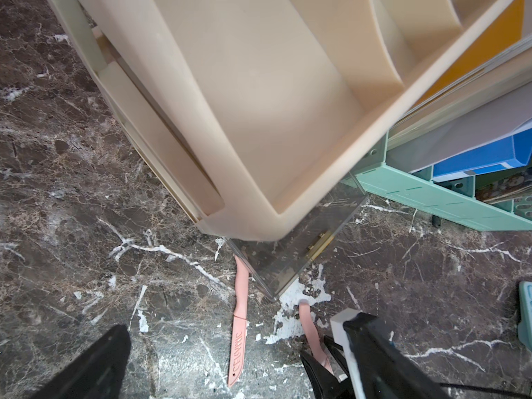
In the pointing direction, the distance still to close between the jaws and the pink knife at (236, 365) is 0.130 m.
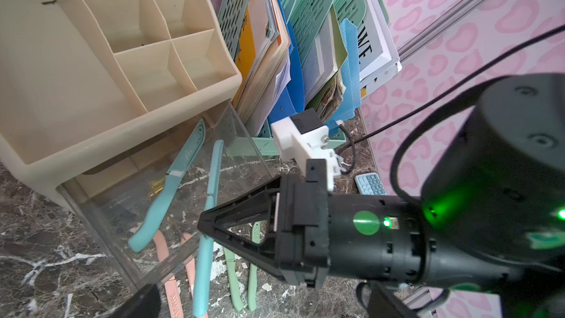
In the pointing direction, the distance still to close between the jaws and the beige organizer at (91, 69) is 0.150 m.
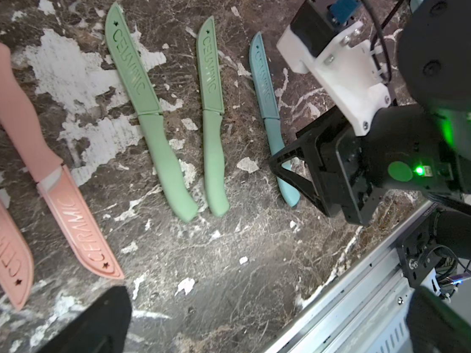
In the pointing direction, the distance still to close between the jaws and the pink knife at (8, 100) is 0.110 m.
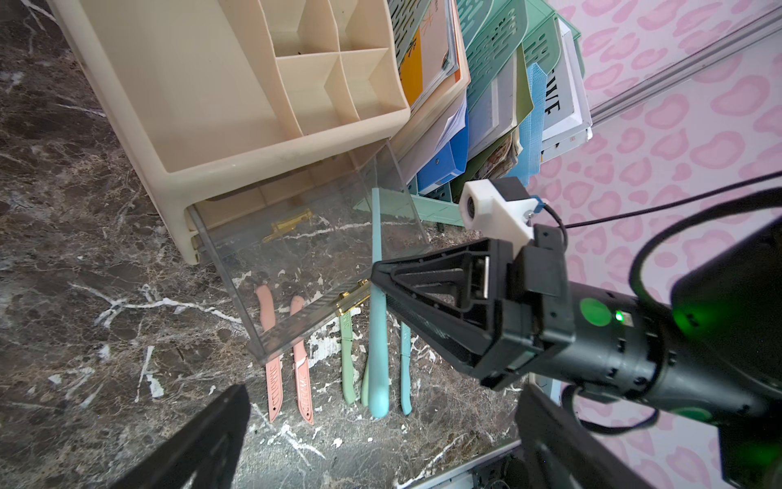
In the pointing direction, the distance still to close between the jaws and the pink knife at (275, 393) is 0.184 m.
